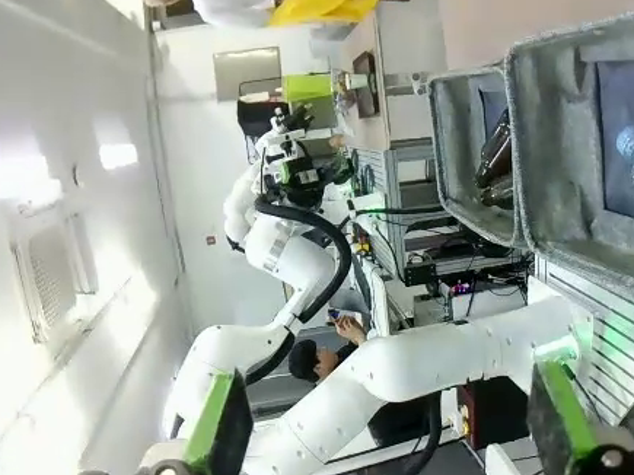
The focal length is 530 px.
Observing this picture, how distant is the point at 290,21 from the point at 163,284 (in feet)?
10.524

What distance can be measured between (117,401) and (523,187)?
322.2cm

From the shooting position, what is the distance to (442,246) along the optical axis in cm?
238.6

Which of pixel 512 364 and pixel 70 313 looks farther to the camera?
pixel 70 313

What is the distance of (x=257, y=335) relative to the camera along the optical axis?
3.164 feet

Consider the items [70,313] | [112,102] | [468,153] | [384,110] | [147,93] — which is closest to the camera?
[468,153]

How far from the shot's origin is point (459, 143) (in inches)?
32.71

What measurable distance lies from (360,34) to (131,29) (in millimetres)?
3256

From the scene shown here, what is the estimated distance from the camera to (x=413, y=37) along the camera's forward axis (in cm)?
216.7

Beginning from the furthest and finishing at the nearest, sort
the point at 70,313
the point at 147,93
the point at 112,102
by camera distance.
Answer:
1. the point at 147,93
2. the point at 112,102
3. the point at 70,313

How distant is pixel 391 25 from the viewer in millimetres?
2135

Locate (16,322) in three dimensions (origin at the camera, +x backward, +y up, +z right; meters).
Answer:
(-2.217, -0.393, -1.434)

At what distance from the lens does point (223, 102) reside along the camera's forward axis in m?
5.492

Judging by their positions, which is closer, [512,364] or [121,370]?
[512,364]

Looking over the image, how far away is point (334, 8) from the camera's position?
220.9 centimetres

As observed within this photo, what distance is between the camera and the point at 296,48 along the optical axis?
5626 mm

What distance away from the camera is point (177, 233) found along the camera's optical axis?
18.118 feet

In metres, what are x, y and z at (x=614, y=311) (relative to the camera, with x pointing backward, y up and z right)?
(-0.714, -0.113, 0.453)

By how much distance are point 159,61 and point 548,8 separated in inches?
213.96

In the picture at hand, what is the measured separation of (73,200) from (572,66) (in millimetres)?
3178

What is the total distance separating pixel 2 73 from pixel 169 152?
10.173 feet

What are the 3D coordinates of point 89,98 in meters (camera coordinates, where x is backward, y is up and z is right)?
(-3.557, 1.009, -1.684)
